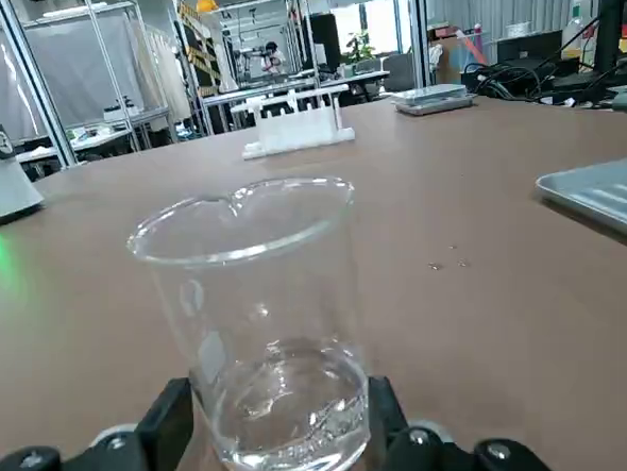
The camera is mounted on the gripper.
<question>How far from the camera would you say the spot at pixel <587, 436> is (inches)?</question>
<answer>About 5.8 inches.</answer>
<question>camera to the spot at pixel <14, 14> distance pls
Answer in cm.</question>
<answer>Approximately 112.6 centimeters.</answer>
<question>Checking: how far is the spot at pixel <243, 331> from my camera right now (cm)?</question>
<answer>Estimated at 13.9 centimeters.</answer>
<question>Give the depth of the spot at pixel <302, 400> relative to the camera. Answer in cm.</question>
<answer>Maybe 14.6 centimeters.</answer>
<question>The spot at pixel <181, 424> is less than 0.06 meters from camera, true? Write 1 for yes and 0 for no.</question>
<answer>0</answer>
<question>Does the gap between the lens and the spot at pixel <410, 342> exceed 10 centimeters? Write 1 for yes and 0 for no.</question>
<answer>1</answer>
